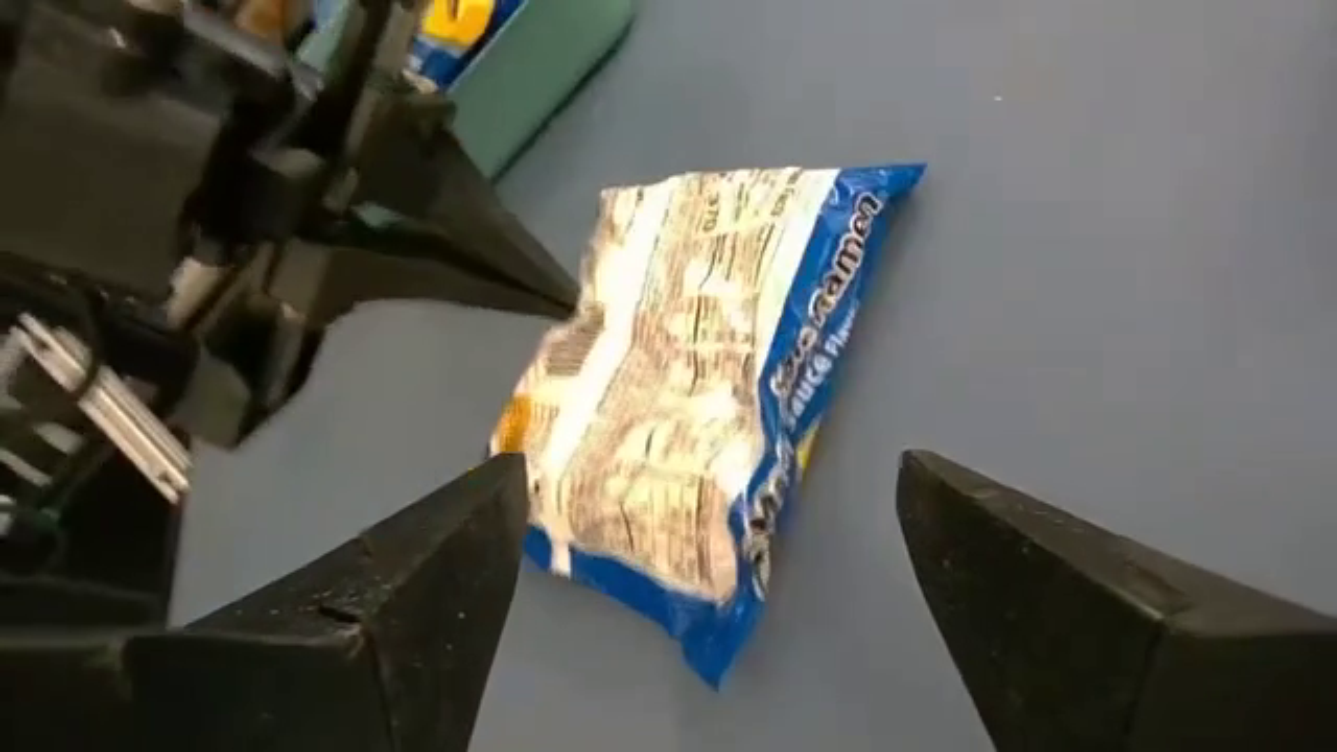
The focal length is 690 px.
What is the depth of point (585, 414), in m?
0.207
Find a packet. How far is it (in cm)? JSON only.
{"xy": [665, 408], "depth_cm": 19.1}
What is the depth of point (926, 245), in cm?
19.3
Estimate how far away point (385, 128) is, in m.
0.191
